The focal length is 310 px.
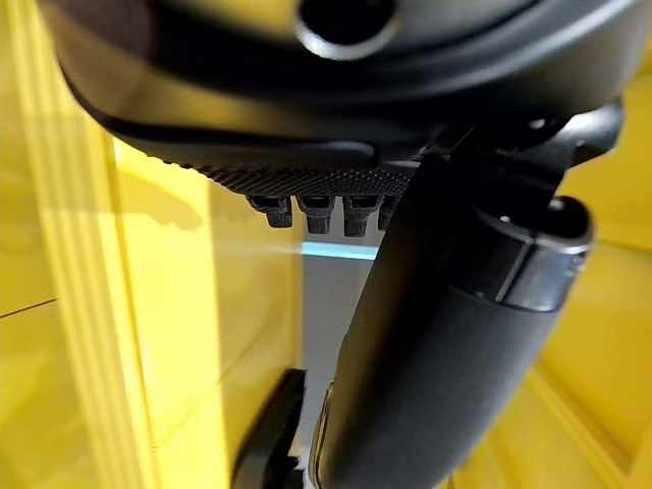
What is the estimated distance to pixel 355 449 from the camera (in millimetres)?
77

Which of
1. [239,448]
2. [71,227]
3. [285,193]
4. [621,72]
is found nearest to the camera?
[621,72]

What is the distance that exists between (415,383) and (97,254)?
0.223 metres

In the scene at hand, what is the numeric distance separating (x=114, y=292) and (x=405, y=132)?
0.228 meters

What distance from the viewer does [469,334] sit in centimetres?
6.1

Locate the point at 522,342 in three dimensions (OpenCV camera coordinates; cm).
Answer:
(3.6, 1.7, 6.1)

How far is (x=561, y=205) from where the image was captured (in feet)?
0.198

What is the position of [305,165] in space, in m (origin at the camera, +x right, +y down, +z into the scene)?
(-0.008, -0.021, 0.072)

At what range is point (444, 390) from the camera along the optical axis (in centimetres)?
6.7

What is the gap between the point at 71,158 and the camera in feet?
0.619

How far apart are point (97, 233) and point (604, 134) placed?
0.250 metres

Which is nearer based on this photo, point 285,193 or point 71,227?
point 285,193

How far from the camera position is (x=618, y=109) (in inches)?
2.14

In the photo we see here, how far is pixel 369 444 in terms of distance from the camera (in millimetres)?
75

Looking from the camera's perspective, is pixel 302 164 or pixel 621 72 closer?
pixel 621 72

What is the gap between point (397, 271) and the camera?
0.065 metres

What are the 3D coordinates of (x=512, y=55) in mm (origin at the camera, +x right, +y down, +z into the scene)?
(25, -29, 45)

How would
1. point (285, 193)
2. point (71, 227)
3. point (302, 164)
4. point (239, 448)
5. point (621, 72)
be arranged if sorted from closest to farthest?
point (621, 72) < point (302, 164) < point (285, 193) < point (71, 227) < point (239, 448)

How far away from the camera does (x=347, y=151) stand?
0.211 feet

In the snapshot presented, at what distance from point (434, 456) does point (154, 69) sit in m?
0.098

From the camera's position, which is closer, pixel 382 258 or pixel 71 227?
pixel 382 258

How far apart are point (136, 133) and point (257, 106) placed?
29mm

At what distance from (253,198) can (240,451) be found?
42.9 centimetres
